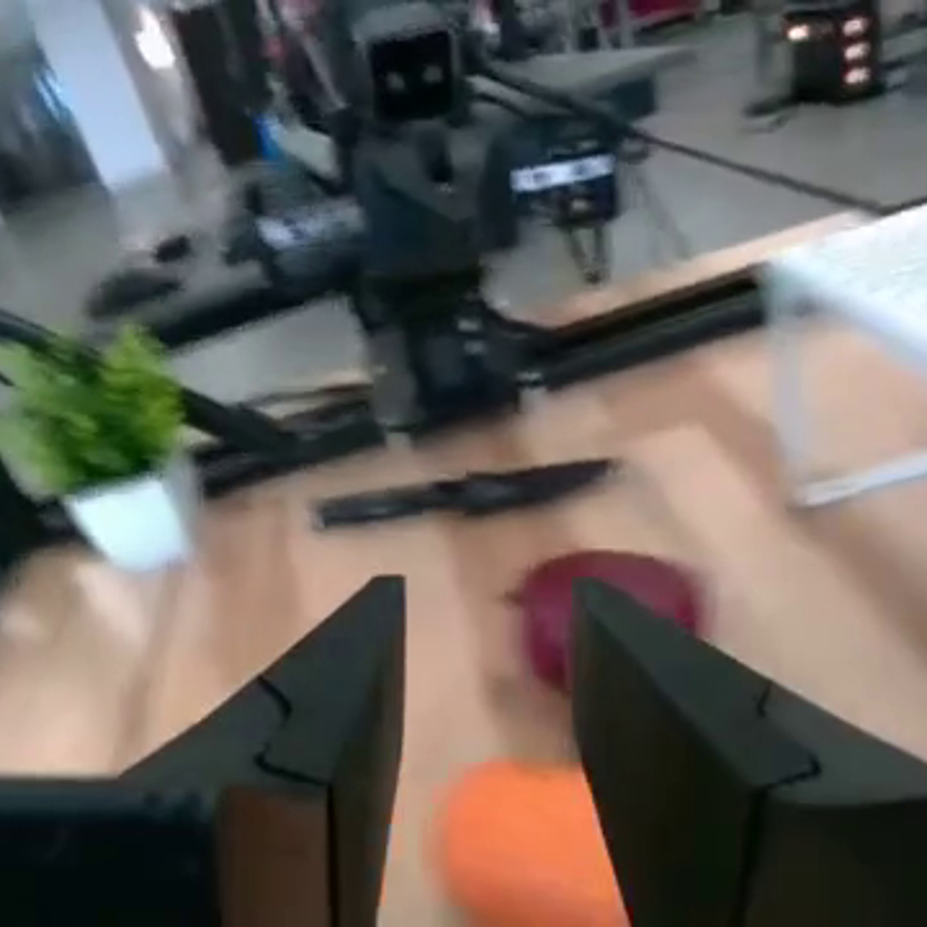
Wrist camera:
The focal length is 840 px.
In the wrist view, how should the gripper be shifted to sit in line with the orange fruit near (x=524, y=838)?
2.6 cm to the right and 14.6 cm down.
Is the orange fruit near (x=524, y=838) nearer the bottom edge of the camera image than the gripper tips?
Yes.
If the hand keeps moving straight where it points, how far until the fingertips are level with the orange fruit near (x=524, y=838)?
11.0 cm.
